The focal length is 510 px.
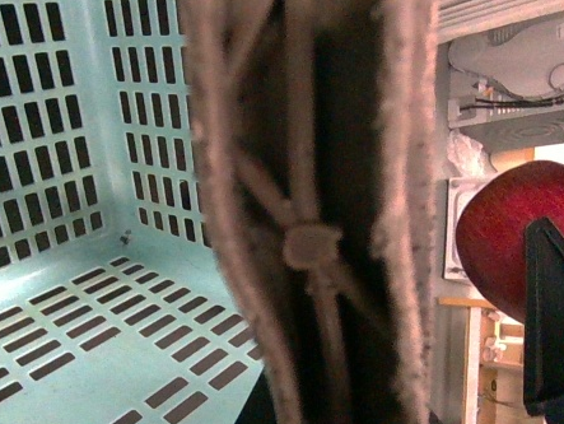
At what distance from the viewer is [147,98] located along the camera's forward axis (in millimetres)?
320

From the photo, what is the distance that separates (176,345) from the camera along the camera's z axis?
0.920ft

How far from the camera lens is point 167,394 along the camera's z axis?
0.249 metres

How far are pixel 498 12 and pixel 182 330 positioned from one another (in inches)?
29.58

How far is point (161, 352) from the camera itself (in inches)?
10.87

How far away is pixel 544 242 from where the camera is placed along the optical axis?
22.7 cm

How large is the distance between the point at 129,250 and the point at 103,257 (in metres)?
0.018

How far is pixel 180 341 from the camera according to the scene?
28.4cm

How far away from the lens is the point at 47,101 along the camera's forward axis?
306mm

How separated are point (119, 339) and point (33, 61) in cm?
16.7

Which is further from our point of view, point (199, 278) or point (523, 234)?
point (199, 278)

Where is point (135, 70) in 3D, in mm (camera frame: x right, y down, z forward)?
(-90, -86, 315)

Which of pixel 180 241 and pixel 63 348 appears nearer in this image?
pixel 63 348

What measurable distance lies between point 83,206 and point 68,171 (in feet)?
0.089

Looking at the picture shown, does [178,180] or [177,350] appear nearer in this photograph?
[177,350]

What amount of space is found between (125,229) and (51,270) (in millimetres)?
57

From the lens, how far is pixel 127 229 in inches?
14.20

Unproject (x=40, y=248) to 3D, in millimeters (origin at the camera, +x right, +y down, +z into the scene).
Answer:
(-157, 24, 325)

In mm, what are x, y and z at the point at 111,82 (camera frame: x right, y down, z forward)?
(-108, -82, 323)

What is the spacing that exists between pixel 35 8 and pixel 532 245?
0.949 ft

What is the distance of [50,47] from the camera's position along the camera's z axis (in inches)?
11.76
